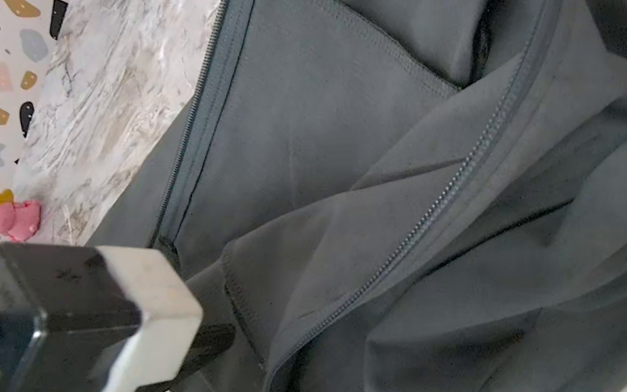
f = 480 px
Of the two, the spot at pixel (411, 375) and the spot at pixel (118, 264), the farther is the spot at pixel (411, 375).
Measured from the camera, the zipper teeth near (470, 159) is 6.0in away.
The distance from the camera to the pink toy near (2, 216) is 23.3in.
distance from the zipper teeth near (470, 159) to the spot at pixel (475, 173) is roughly 0.2in
